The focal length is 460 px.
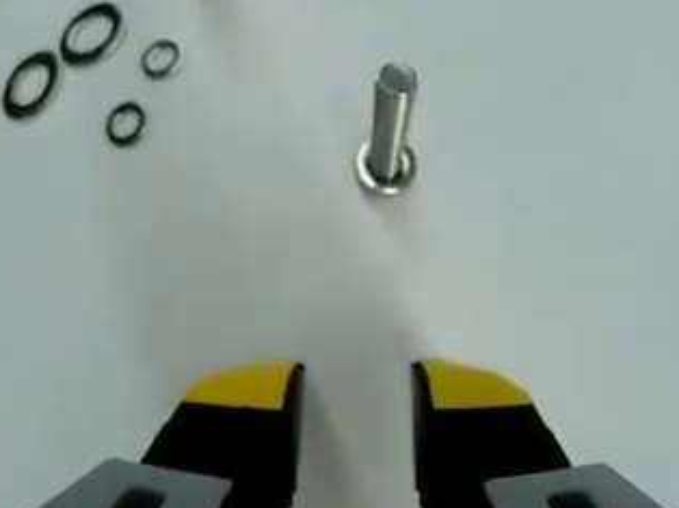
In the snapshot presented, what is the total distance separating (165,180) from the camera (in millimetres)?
154

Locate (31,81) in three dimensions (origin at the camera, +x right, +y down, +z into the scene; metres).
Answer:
(-0.143, -0.072, 0.166)

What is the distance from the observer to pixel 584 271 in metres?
0.14

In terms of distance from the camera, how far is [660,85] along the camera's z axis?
0.15 m

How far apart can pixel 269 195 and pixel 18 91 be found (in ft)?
0.45

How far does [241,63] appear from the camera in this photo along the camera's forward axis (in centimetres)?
16.2

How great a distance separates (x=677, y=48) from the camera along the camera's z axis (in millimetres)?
158

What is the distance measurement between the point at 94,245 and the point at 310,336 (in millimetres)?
84

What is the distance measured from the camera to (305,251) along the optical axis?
0.15 metres

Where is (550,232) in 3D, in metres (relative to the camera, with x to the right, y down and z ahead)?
(0.072, -0.005, 0.145)

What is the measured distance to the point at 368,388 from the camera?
13.9cm

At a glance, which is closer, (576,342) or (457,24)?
(576,342)

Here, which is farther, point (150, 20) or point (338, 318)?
point (150, 20)

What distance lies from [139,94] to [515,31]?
0.15 m

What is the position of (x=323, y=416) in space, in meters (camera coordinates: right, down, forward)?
(-0.005, 0.051, 0.138)

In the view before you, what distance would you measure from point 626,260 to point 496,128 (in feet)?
0.23

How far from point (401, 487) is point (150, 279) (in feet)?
0.35

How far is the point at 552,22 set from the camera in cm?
16.1

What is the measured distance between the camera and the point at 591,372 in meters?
0.14
